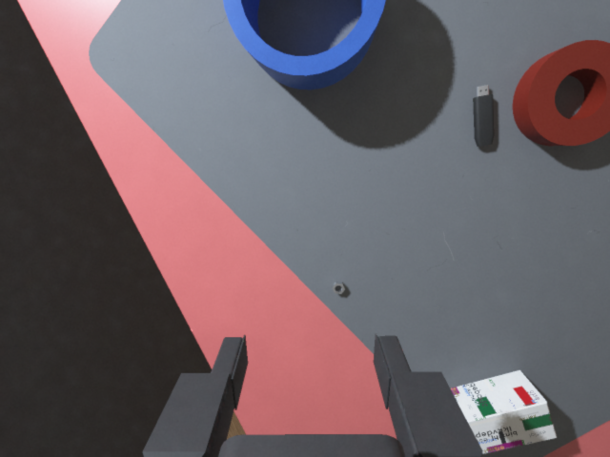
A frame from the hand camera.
In the real scene, the box at column 505, row 411 and the plug at column 483, row 116 are separated by 23.1 centimeters, point to point.
Given the plug at column 483, row 116 and the nut at column 338, row 290, the farther one from the lens is the nut.
Measured from the camera, the surface at column 444, row 347 is 28.4 centimeters away.
The box at column 505, row 411 has a depth from the camera of 25.2 centimeters.
